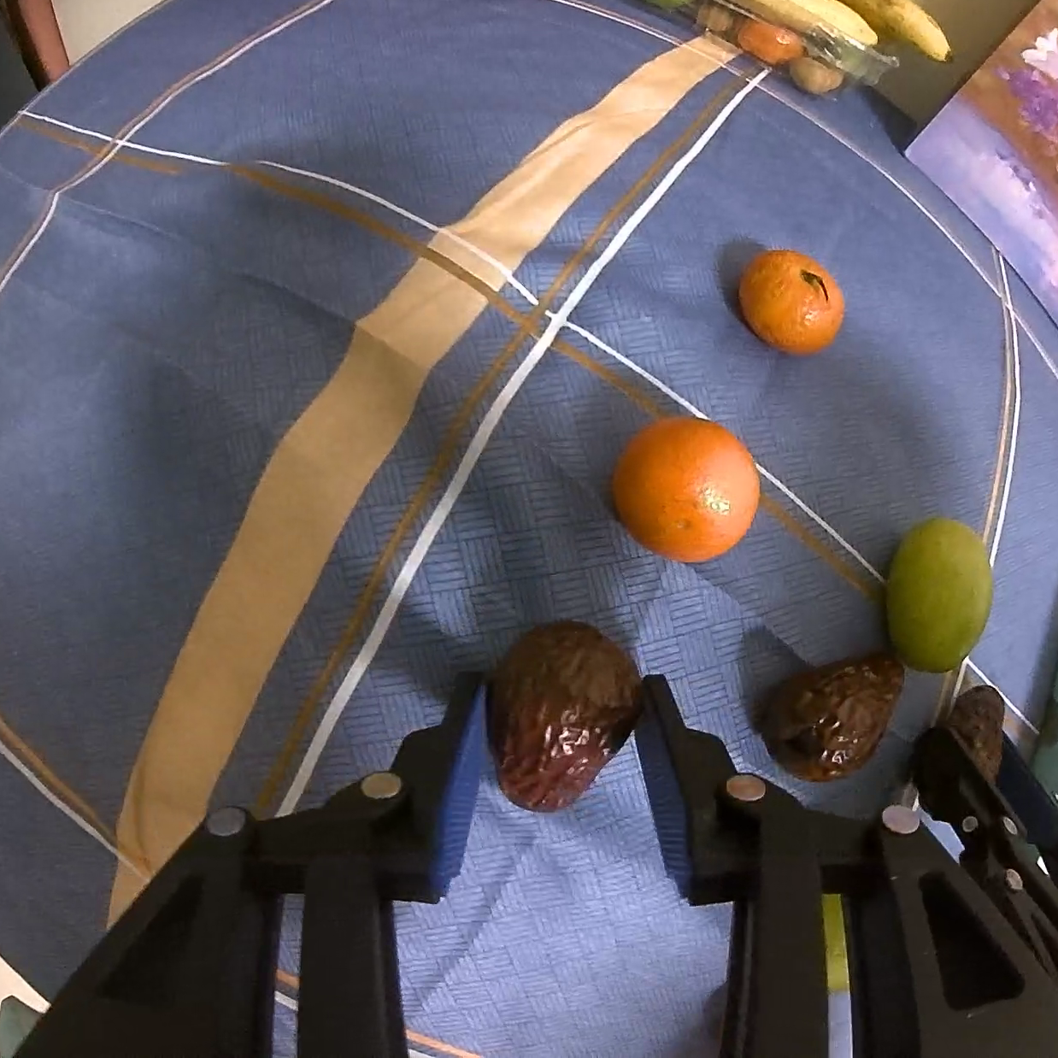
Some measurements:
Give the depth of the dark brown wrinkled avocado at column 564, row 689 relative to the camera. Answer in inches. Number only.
4.1
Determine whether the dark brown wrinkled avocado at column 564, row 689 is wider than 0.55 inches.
yes
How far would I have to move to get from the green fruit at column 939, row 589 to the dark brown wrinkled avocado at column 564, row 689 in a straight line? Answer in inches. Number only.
4.6
